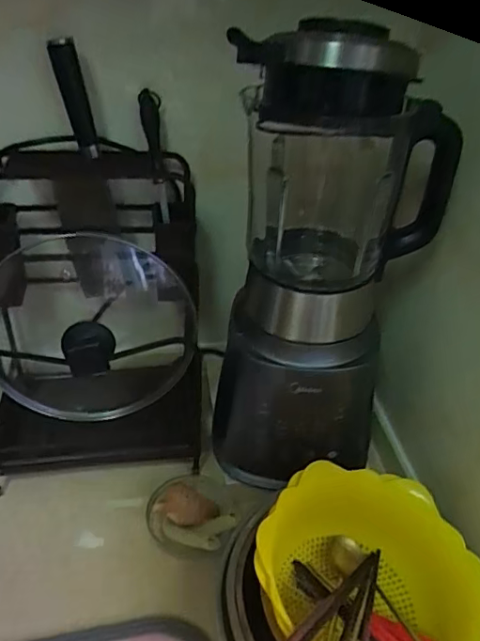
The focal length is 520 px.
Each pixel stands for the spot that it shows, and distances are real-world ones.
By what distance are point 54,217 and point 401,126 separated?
0.420 meters

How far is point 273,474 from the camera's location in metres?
0.642

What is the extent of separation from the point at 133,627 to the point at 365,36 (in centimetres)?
59.9

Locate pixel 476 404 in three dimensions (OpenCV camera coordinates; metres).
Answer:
(0.270, 0.096, 0.595)

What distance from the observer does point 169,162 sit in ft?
2.028

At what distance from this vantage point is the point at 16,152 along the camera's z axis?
59.1cm

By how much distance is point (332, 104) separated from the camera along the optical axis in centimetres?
41.9

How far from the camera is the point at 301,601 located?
1.771 feet

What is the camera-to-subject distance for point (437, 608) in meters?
0.508

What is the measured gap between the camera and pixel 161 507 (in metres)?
0.634

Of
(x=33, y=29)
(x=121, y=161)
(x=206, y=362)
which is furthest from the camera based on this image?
(x=206, y=362)

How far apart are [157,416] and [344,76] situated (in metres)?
0.454

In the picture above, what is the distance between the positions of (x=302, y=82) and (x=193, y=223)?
227 mm

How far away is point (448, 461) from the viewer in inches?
23.80

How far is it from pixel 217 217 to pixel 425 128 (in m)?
0.363

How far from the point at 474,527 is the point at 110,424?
0.440 m

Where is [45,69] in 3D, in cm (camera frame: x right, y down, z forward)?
(-21.2, -27.4, 57.2)

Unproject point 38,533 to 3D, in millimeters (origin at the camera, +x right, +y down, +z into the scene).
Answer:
(-260, 274, 676)

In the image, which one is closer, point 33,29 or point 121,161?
point 33,29

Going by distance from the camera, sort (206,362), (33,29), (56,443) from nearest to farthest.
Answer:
(33,29) → (56,443) → (206,362)

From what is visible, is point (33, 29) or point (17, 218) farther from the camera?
point (17, 218)

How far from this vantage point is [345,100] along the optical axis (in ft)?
1.343
